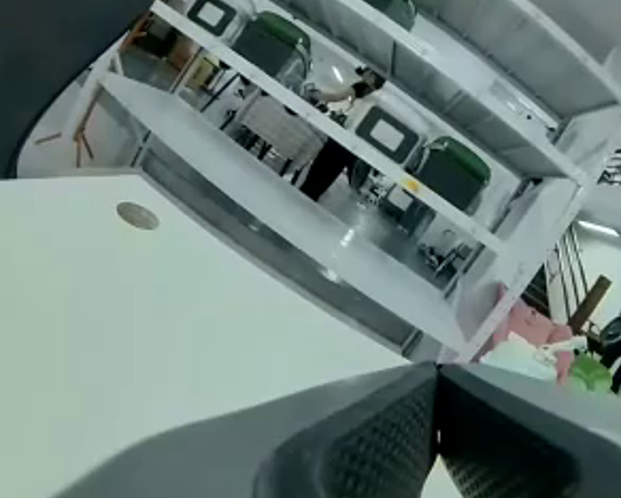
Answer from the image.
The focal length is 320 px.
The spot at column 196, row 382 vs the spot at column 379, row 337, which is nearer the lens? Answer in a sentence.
The spot at column 196, row 382 is closer.
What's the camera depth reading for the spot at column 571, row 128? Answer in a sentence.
The depth is 1.253 m.
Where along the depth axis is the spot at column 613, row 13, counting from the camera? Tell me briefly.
Approximately 1.067 m.
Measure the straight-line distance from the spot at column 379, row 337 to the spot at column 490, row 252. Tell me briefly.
Looks like 0.802 m.
